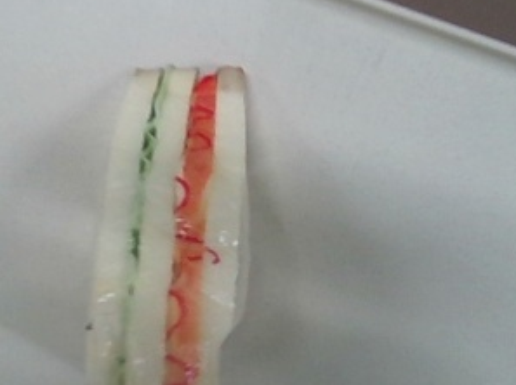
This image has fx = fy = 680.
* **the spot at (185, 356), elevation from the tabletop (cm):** 9
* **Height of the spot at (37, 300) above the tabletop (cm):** 0
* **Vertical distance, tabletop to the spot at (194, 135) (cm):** 3
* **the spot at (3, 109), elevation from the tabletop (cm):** 0
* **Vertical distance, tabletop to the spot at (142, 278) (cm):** 8
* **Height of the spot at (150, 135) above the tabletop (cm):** 3
